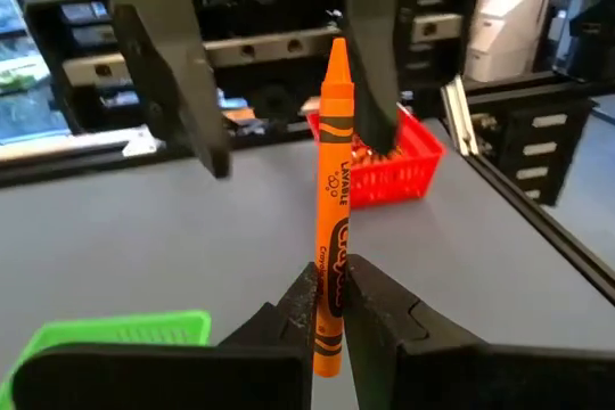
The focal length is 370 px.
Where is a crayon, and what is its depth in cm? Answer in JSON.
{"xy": [337, 87], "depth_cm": 8.2}
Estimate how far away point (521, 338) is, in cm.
24.3
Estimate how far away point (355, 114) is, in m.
0.140
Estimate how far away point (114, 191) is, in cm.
48.1
